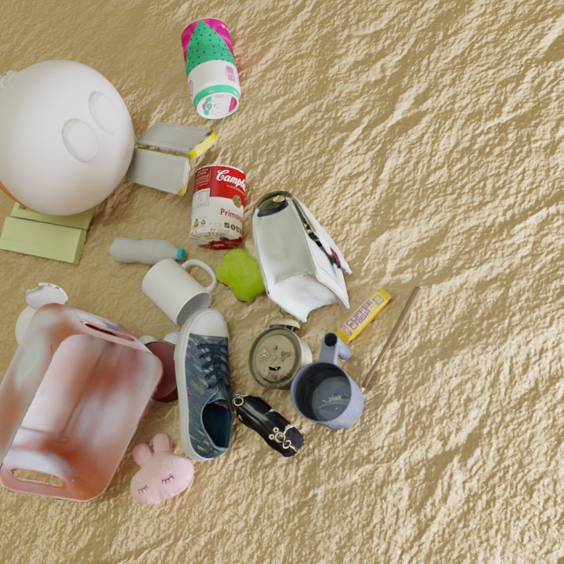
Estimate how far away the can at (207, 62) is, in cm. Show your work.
Edges: (204, 18), (220, 118)
Actual span ≈ 17.9 cm
Span in pixels = √((220 − 204)² + (118 − 18)²) = 101 px
Focal length ≈ 720 px
Depth = focal length × actual span ÷ span in pixels = 720 × 17.9 ÷ 101 = 127.6 cm
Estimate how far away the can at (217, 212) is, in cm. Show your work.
Edges: (222, 164), (215, 249)
Actual span ≈ 14.0 cm
Span in pixels = √((222 − 215)² + (249 − 164)²) = 85 px
Depth = focal length × actual span ÷ span in pixels = 720 × 14.0 ÷ 85 = 118.6 cm
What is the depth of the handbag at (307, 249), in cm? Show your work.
Edges: (266, 194), (306, 321)
Actual span ≈ 19.2 cm
Span in pixels = √((306 − 266)² + (321 − 194)²) = 133 px
Depth = focal length × actual span ÷ span in pixels = 720 × 19.2 ÷ 133 = 103.9 cm
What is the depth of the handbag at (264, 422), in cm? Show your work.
Edges: (234, 396), (298, 450)
Actual span ≈ 12.3 cm
Span in pixels = √((298 − 234)² + (450 − 396)²) = 84 px
Depth = focal length × actual span ÷ span in pixels = 720 × 12.3 ÷ 84 = 105.4 cm
